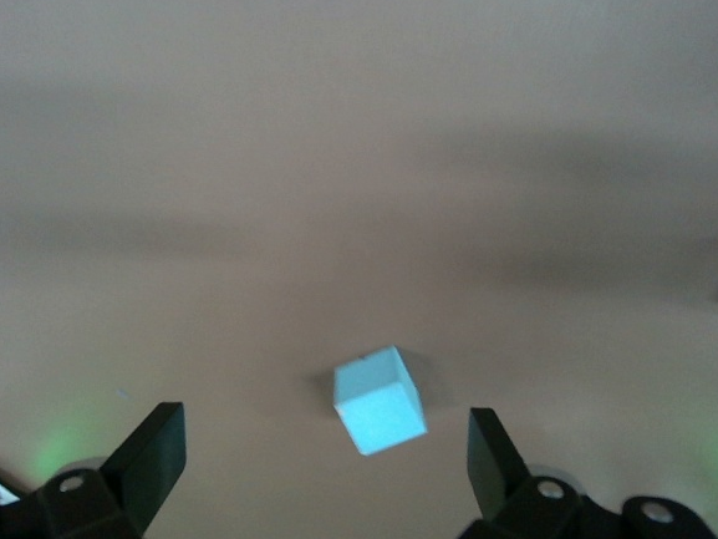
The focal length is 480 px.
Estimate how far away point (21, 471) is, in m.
0.492
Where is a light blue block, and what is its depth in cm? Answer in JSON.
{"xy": [376, 397], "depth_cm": 39.6}
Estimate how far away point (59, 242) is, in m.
0.392
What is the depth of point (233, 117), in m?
0.358
